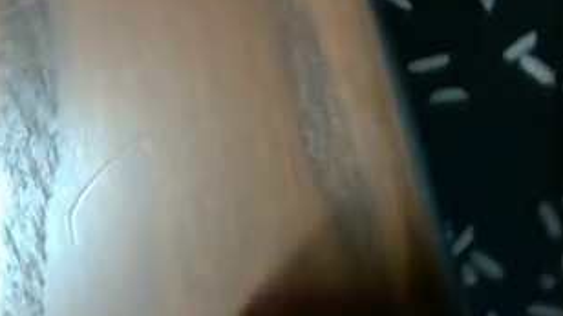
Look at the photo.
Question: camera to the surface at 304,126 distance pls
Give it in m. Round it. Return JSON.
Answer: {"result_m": 0.10}

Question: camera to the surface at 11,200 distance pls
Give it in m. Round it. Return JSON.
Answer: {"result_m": 0.10}

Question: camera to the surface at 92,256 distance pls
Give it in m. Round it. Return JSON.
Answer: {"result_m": 0.10}

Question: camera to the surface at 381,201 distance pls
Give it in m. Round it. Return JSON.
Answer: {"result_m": 0.10}

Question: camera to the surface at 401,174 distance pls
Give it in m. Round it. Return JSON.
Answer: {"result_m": 0.10}

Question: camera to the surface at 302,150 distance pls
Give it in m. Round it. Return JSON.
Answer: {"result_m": 0.10}

